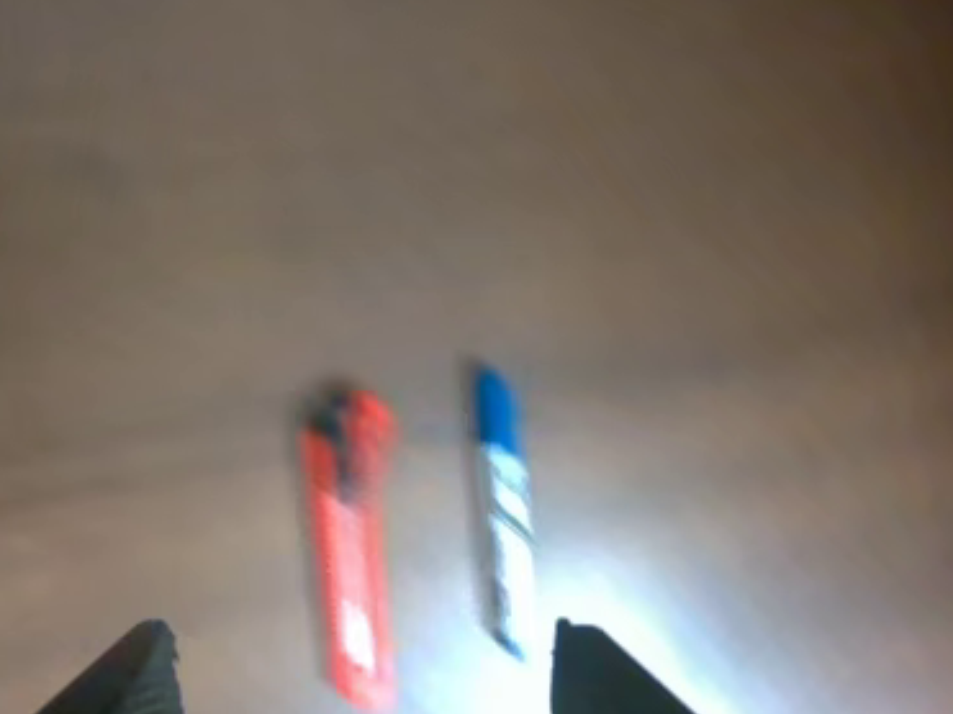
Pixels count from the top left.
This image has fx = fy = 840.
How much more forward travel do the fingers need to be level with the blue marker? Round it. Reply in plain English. 28 cm from the fingertips.
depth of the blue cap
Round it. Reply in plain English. Its depth is about 42 cm.
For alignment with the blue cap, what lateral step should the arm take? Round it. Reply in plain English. Close to 6 cm right.
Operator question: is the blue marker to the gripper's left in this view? No
